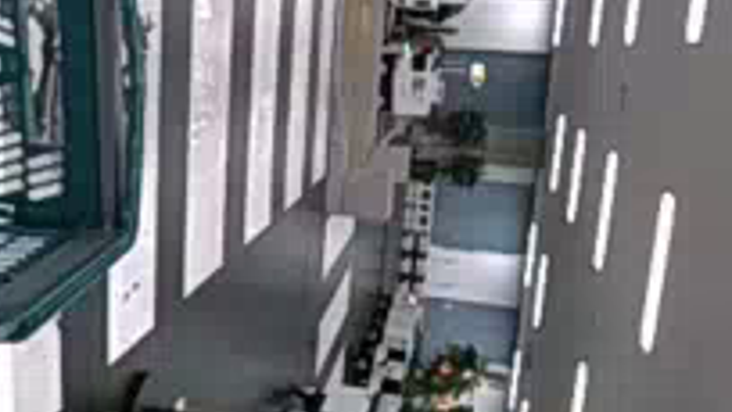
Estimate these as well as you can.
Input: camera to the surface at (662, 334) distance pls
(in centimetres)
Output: 615.7cm.
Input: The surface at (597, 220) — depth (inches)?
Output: 355.8in.
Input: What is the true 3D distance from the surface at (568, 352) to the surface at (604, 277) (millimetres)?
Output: 1646mm.
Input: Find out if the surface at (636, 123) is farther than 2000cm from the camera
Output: No.
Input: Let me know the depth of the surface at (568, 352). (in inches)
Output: 379.1in.
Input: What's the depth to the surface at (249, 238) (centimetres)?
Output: 425.7cm.
